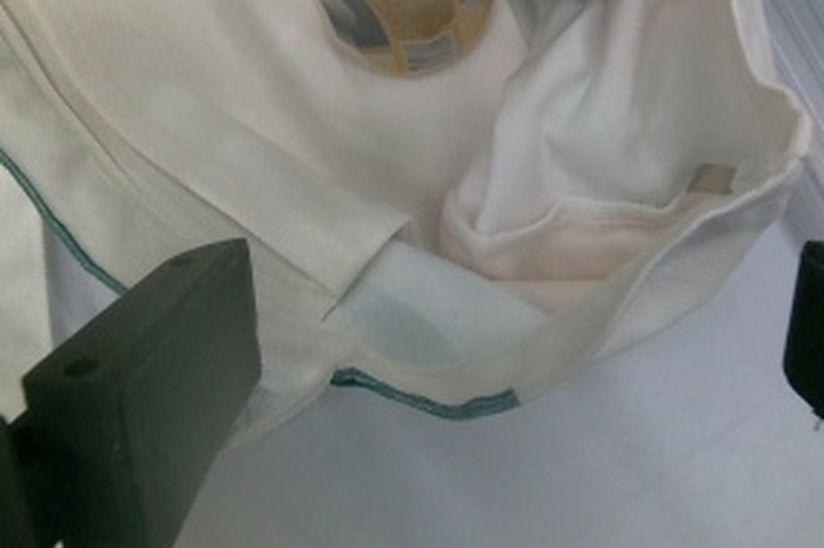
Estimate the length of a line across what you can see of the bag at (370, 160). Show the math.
Physical span ≈ 16.9 cm
Edge pixels: (1, 160), (799, 160)
Span in the image = 799 - 1 = 798 px
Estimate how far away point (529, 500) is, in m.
0.23
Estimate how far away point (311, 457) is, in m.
0.23
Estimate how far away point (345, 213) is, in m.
0.17
